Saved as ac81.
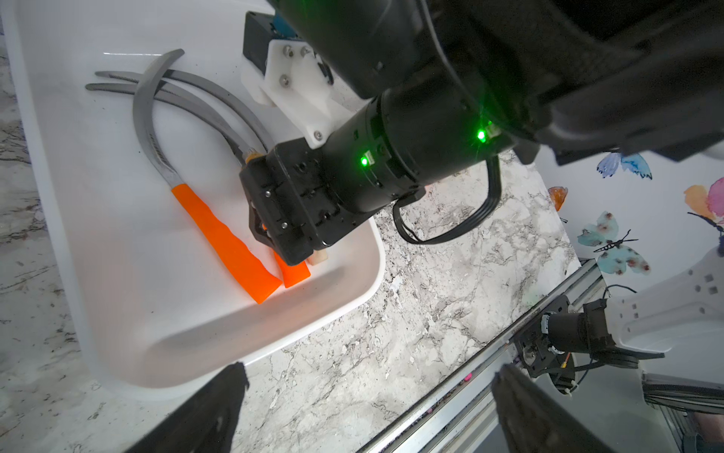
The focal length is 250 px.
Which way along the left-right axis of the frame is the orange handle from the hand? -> left
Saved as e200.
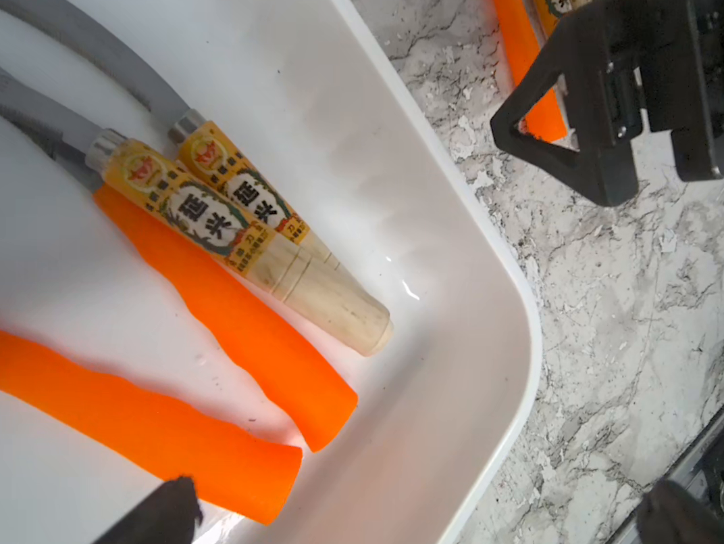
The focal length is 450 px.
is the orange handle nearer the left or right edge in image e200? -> left
